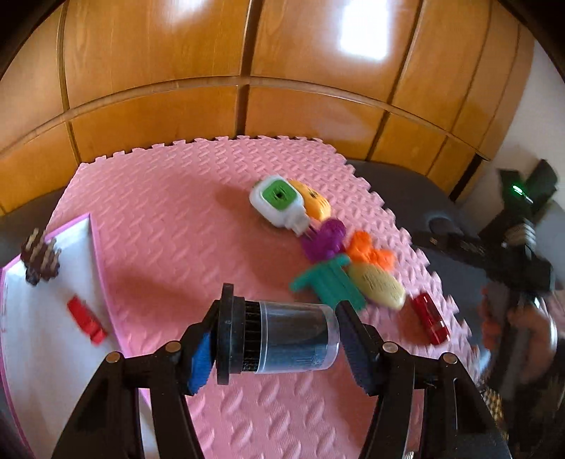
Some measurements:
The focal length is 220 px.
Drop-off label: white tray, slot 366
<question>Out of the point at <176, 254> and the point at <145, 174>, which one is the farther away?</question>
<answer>point at <145, 174></answer>
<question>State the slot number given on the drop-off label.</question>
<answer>Slot 366</answer>
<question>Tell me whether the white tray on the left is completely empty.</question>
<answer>No, there are objects in it.</answer>
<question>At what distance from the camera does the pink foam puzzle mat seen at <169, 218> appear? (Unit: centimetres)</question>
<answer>24.9</answer>
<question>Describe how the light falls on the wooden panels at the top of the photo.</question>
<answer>A bright light reflects off the glossy panels, leaving a white glare spot.</answer>
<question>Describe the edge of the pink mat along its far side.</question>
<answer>Small interlocking teeth, like a puzzle piece</answer>
